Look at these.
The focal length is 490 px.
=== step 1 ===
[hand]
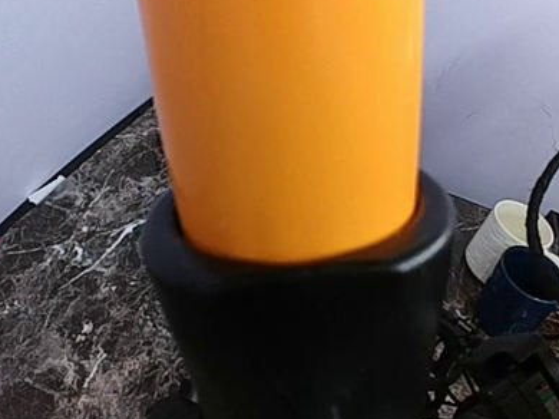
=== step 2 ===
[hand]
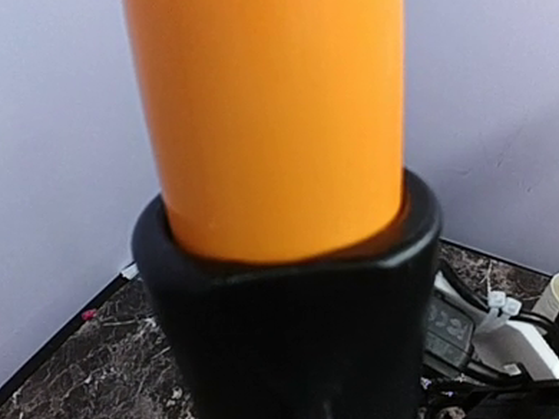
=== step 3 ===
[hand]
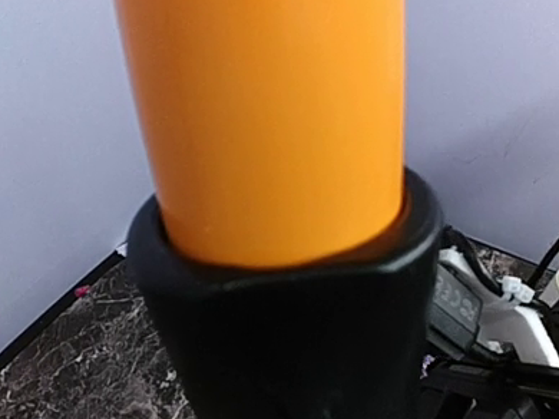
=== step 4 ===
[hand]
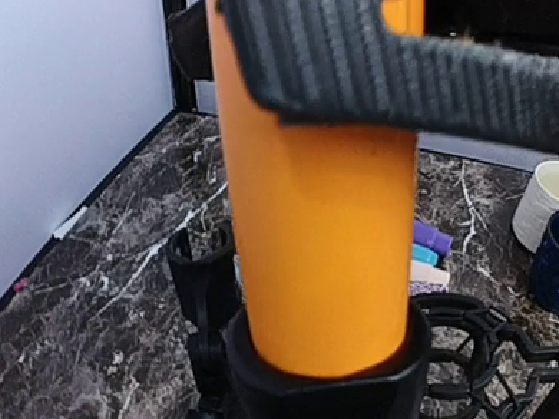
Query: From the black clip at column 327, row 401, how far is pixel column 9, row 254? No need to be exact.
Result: A straight line from the black clip at column 327, row 401 to pixel column 9, row 254 would be 57 centimeters long.
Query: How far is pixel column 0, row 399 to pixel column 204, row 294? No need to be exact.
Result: distance from pixel column 0, row 399 to pixel column 204, row 294 is roughly 32 centimeters
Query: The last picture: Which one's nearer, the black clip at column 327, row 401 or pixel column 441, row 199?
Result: Of the black clip at column 327, row 401 and pixel column 441, row 199, the one in front from the camera's view is the black clip at column 327, row 401.
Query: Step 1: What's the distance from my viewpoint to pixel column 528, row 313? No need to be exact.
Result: The distance from the camera to pixel column 528, row 313 is 49 centimeters.
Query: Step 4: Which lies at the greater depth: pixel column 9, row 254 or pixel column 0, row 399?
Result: Out of pixel column 9, row 254 and pixel column 0, row 399, the one further from the camera is pixel column 9, row 254.
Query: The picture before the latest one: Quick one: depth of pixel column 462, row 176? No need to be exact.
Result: From where the picture was taken, pixel column 462, row 176 is about 80 centimeters away.
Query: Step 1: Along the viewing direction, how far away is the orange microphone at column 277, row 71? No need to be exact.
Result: Along the camera's viewing axis, the orange microphone at column 277, row 71 is 4 centimeters out.
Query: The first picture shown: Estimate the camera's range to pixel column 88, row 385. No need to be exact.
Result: Pixel column 88, row 385 lies at roughly 41 centimeters from the camera.
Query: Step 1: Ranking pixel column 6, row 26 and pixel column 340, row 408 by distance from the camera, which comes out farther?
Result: In terms of distance to the camera, between pixel column 6, row 26 and pixel column 340, row 408 the larger belongs to pixel column 6, row 26.
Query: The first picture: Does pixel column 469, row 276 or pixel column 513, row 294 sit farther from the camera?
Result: Of pixel column 469, row 276 and pixel column 513, row 294, the one farther from the camera is pixel column 469, row 276.
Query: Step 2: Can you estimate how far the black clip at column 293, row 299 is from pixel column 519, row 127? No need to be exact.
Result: The Euclidean distance from pixel column 519, row 127 to the black clip at column 293, row 299 measures 77 centimeters.
